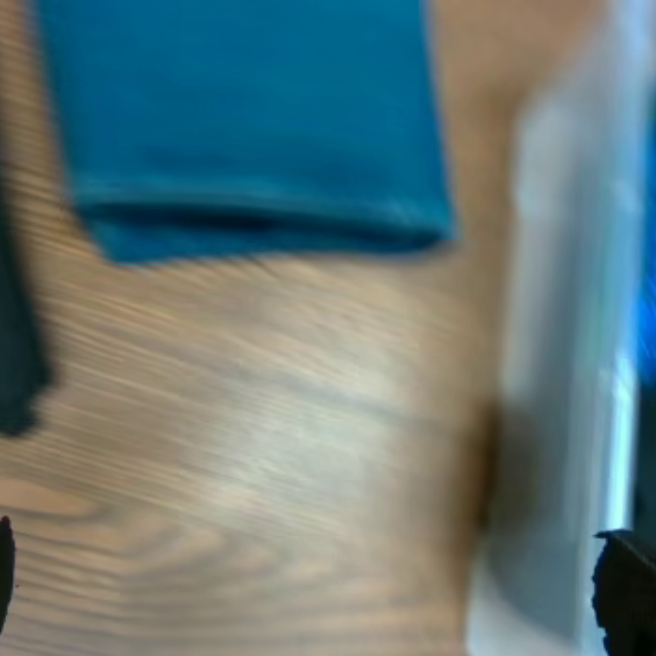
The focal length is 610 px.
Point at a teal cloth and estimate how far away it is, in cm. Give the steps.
Location: (253, 122)
Endpoints: (60, 132), (439, 118)
Size in the image = sqrt((439 - 60)^2 + (132 - 118)^2) = 379 px
Real size ≈ 20.5 cm
Distance = focal length * real size / size in the image = 610 * 20.5 / 379 = 33.0 cm
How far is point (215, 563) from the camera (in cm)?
31.5
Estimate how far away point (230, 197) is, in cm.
30.1
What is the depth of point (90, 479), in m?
0.313
